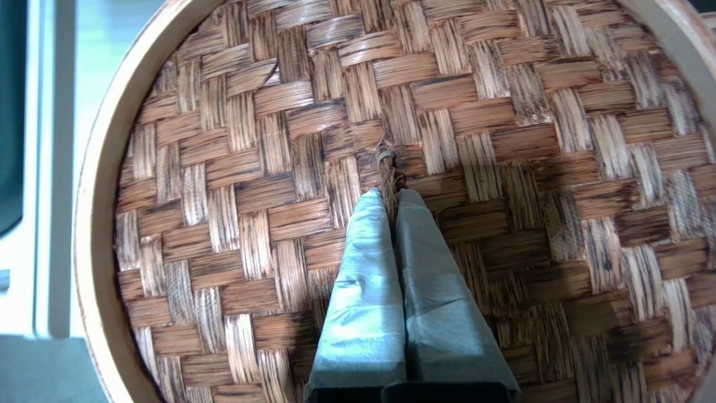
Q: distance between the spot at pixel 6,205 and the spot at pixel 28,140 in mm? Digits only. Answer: 78
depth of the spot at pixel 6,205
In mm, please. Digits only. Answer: 402
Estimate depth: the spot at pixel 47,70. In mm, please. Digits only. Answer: 398
